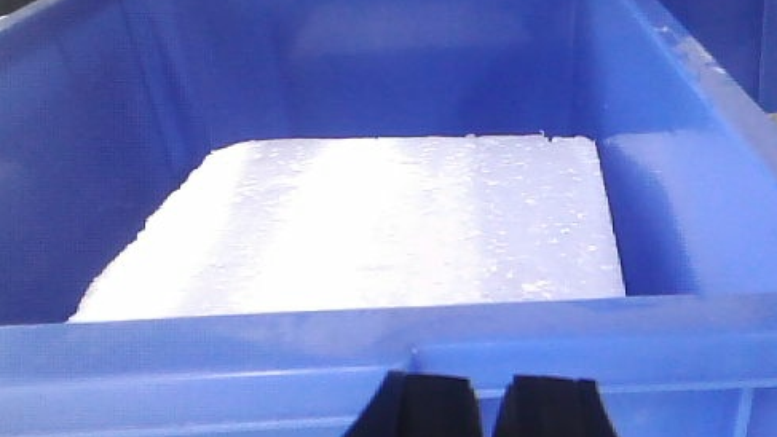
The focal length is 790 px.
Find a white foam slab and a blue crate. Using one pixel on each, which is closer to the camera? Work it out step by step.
White foam slab: pixel (364, 220), depth: about 40.5 cm
Blue crate: pixel (94, 412), depth: about 15.6 cm
Comparison: 15.6 < 40.5
Closer to the camera: blue crate
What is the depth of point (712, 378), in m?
0.163
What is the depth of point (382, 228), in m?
0.396
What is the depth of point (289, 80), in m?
0.590
